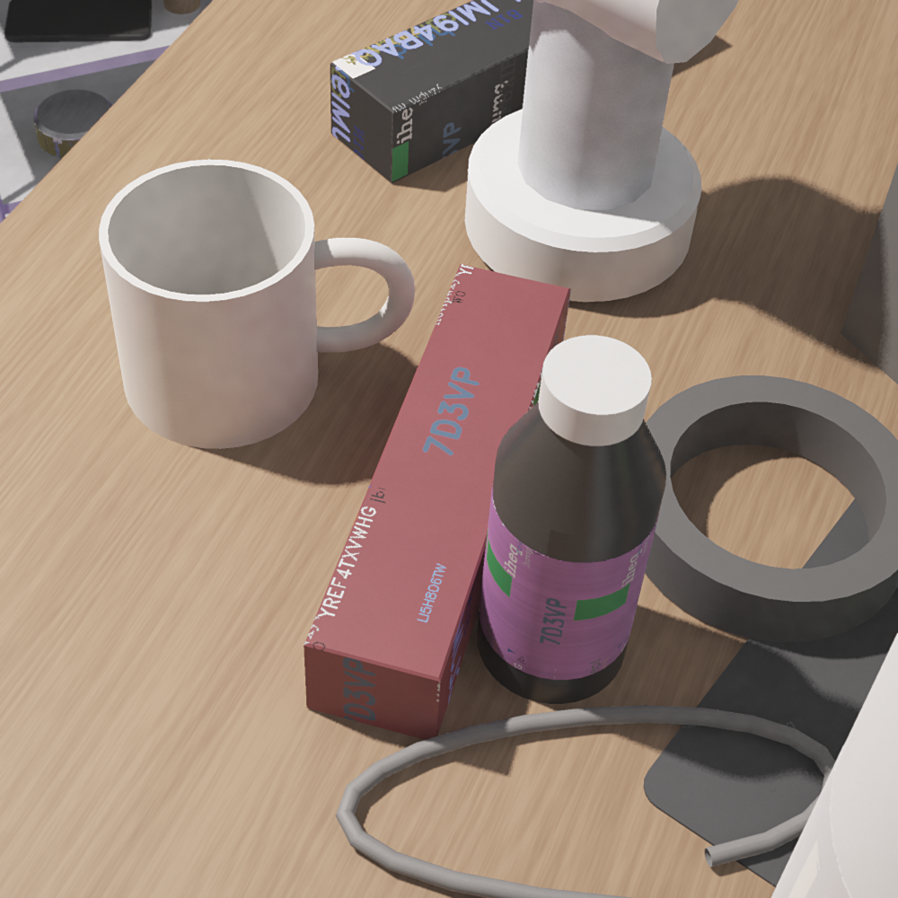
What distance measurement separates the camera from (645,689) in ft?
1.675

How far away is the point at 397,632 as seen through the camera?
475 millimetres

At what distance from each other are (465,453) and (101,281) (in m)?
0.192

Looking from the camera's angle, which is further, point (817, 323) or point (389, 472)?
point (817, 323)

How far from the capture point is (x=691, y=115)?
71.6cm

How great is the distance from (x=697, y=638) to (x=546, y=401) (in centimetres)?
14.1

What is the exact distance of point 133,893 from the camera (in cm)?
45.6

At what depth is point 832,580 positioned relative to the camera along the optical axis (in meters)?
0.512

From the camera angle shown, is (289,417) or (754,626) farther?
(289,417)

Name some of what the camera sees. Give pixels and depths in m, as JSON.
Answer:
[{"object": "bottle", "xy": [571, 525], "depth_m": 0.435}, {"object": "mug", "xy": [235, 338], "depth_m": 0.529}]

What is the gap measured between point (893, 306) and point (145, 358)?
11.19 inches

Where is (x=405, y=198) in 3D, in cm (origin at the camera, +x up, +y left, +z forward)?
(10.9, 1.9, 66.8)

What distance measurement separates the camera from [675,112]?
717 mm

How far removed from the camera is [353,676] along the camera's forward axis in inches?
18.77

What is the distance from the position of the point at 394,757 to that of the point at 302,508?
11.0cm

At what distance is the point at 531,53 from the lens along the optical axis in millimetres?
588

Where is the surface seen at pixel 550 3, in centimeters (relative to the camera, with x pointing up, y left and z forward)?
(16.2, -3.7, 55.7)

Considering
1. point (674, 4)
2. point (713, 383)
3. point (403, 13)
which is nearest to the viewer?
point (674, 4)
